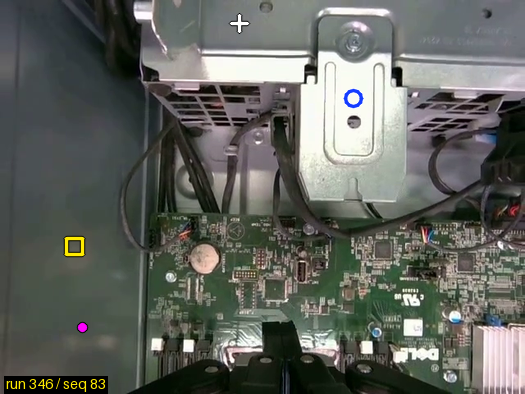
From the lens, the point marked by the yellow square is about 0.143 m away.
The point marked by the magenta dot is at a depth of 0.151 m.
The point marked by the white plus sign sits 0.146 m from the camera.
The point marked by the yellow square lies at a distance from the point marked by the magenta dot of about 0.040 m.
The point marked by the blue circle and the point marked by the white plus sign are 0.062 m apart.
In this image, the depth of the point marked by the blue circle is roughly 0.145 m.
